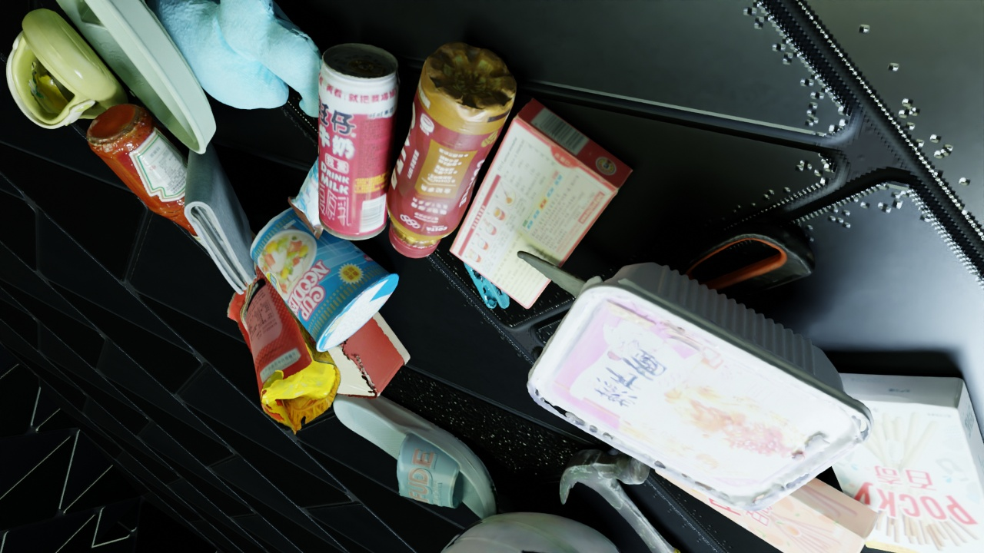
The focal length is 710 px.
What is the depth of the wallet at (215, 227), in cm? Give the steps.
Opposite edges: (188, 154), (248, 284)
Real size ≈ 13.3 cm
Size in the image = √((248 − 188)² + (284 − 154)²) = 143 px
Depth = focal length × real size ÷ size in the image = 710 × 13.3 ÷ 143 = 66.0 cm
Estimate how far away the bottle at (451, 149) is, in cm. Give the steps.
Opposite edges: (478, 48), (418, 258)
Real size ≈ 14.8 cm
Size in the image = √((478 − 418)² + (258 − 48)²) = 218 px
Depth = focal length × real size ÷ size in the image = 710 × 14.8 ÷ 218 = 48.2 cm
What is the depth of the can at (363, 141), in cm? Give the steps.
Opposite edges: (358, 44), (358, 240)
Real size ≈ 14.0 cm
Size in the image = 240 − 44 = 196 px
Depth = focal length × real size ÷ size in the image = 710 × 14.0 ÷ 196 = 50.7 cm
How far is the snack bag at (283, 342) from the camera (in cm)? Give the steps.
Opposite edges: (231, 299), (324, 412)
Real size ≈ 14.8 cm
Size in the image = √((324 − 231)² + (412 − 299)²) = 146 px
Depth = focal length × real size ÷ size in the image = 710 × 14.8 ÷ 146 = 72.0 cm
